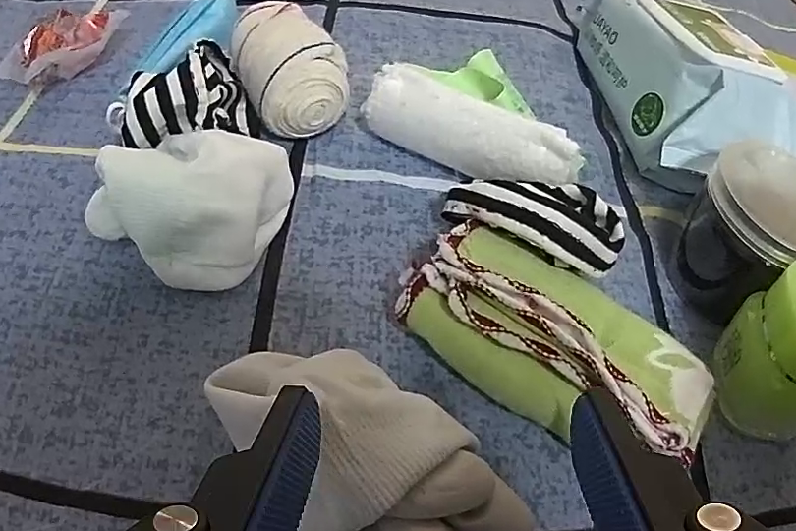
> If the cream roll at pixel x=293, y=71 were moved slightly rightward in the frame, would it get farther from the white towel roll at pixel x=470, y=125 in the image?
no
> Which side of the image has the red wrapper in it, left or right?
left
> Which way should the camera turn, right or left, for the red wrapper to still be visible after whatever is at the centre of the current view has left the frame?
left
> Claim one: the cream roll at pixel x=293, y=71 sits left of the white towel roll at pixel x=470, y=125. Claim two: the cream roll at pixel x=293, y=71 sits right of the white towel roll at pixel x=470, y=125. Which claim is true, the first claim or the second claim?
the first claim
